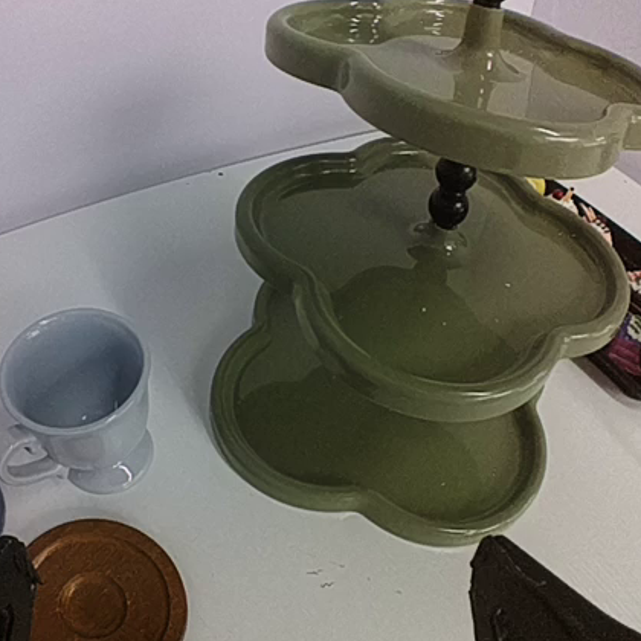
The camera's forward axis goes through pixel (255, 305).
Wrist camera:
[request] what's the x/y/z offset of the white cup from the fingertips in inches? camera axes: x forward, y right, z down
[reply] (8.7, -4.5, -0.5)
